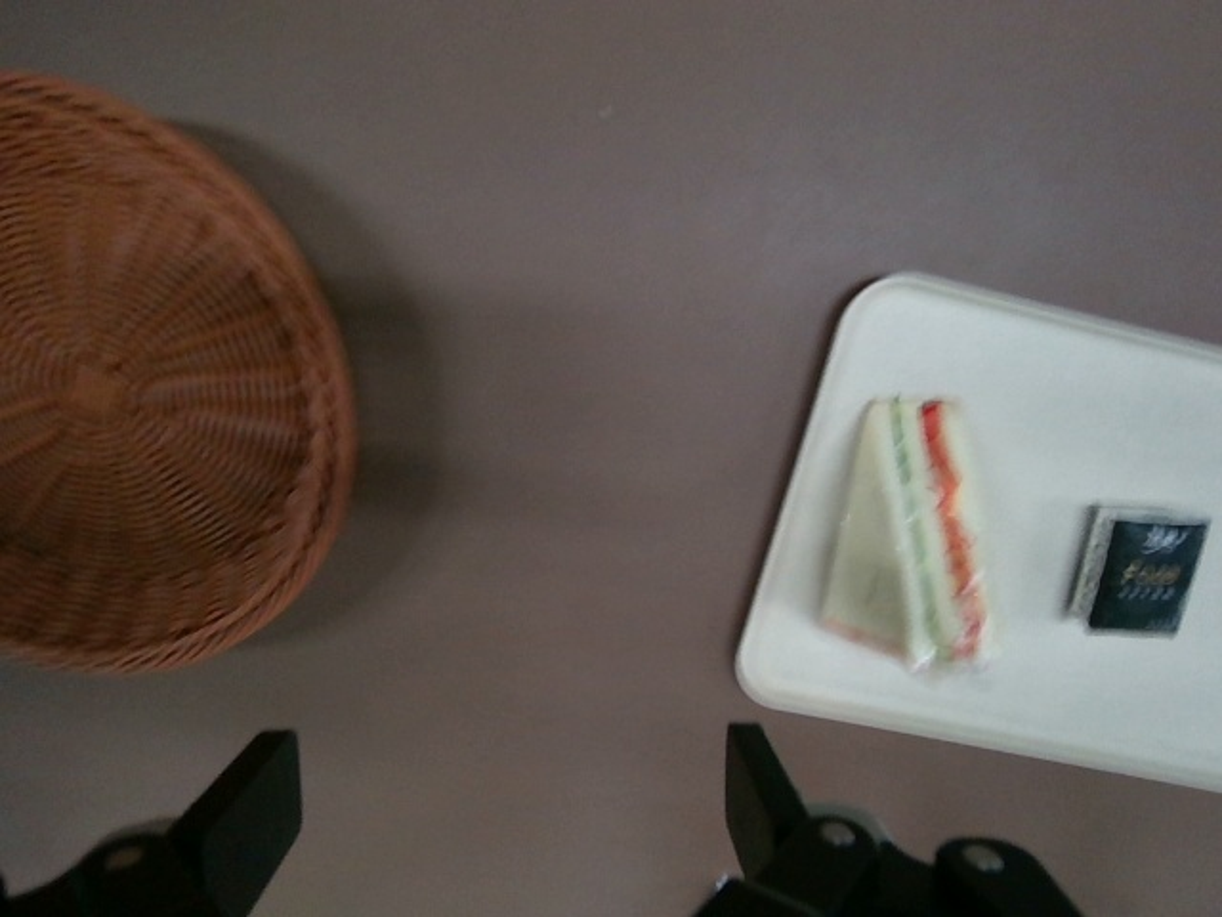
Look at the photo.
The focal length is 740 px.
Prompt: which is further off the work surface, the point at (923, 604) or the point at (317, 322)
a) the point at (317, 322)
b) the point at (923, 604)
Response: b) the point at (923, 604)

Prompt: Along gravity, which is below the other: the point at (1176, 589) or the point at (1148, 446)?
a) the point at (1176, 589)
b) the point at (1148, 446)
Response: b) the point at (1148, 446)

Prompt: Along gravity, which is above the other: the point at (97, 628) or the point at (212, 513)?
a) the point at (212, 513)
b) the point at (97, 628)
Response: b) the point at (97, 628)

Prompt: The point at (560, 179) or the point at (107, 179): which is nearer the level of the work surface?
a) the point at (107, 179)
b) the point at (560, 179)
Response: b) the point at (560, 179)

